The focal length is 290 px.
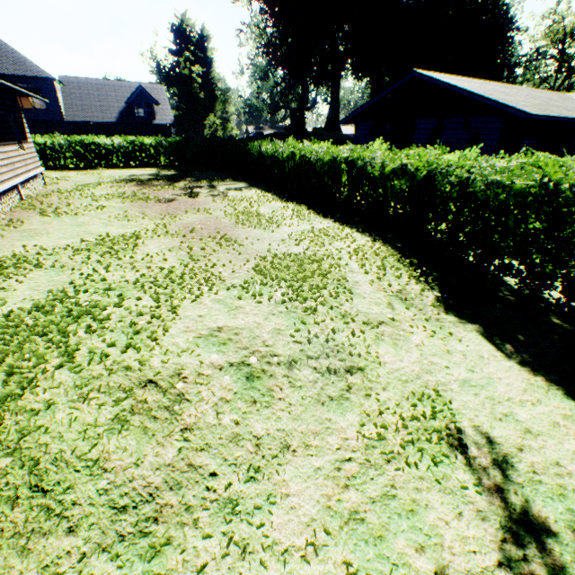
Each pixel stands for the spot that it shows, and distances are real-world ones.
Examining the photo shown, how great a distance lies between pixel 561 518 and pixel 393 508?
5.75ft

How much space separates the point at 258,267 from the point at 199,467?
160 inches

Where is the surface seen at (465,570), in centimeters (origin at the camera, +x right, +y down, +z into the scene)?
(165, 262, 266)

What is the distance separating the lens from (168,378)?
12.4 feet

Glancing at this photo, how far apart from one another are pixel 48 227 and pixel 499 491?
41.5ft

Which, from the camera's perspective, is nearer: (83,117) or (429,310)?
(429,310)

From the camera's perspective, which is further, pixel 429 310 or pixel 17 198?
pixel 17 198

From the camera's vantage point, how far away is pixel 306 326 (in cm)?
468

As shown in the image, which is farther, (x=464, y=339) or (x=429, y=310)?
(x=429, y=310)

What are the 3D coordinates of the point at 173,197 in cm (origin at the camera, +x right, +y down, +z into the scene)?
(-557, -443, 1409)

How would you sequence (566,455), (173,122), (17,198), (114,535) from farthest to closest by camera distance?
(173,122) > (17,198) > (566,455) > (114,535)

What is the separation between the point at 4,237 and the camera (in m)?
8.54

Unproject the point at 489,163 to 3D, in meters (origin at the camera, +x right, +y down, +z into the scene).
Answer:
(4.75, -2.91, 6.77)

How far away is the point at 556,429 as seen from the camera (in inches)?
157

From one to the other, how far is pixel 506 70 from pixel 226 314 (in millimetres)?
58465

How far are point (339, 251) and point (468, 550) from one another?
5.91 metres

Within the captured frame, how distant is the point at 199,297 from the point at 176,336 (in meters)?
1.04

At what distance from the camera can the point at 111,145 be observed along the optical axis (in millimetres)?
23703

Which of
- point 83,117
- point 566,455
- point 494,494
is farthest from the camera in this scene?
point 83,117

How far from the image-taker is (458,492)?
10.7 feet

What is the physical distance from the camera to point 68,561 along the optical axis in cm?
267

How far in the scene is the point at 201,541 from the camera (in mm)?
2816

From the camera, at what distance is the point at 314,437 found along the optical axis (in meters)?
3.75
